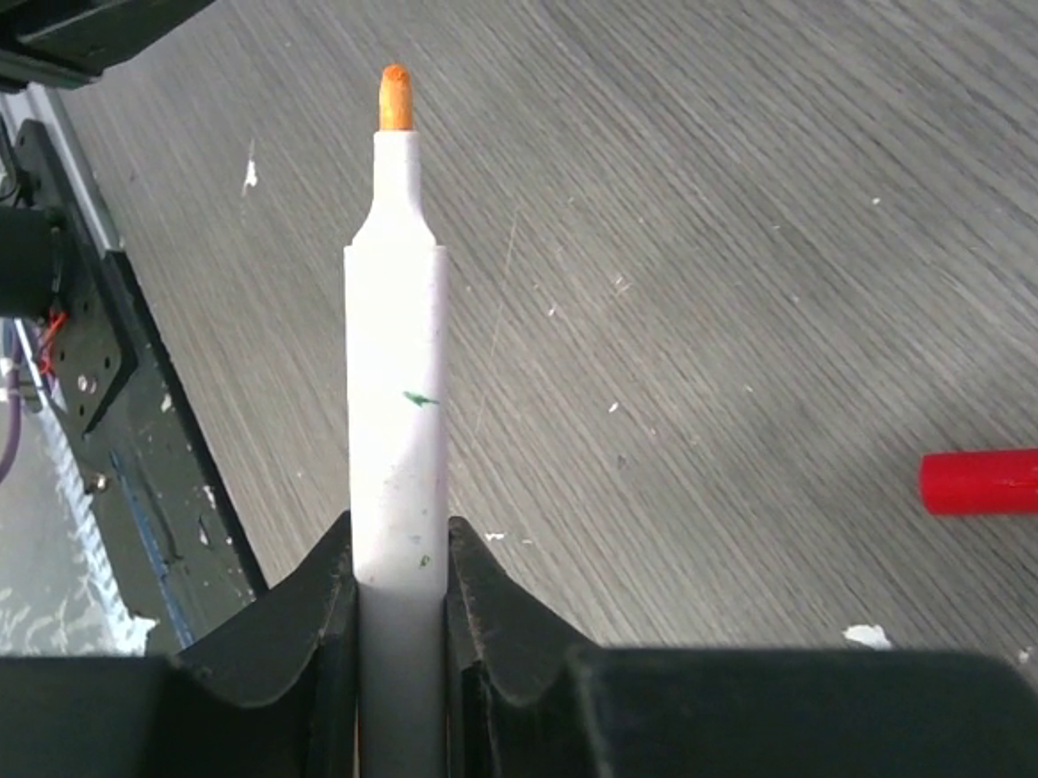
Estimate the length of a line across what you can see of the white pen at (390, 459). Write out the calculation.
Physical size ~ 1.2 cm
Opposite edges: (349, 459), (446, 459)
Size in pixels = 446 - 349 = 97 px
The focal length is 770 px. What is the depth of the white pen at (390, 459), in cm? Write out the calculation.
Depth = focal length * physical size / size in pixels = 770 * 1.2 / 97 = 9.5 cm
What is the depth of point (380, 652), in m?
0.103
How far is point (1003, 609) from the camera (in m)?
0.154
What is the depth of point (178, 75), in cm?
36.4
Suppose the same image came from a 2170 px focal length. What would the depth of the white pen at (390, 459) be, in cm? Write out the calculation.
Depth = focal length * physical size / size in pixels = 2170 * 1.2 / 97 = 26.8 cm
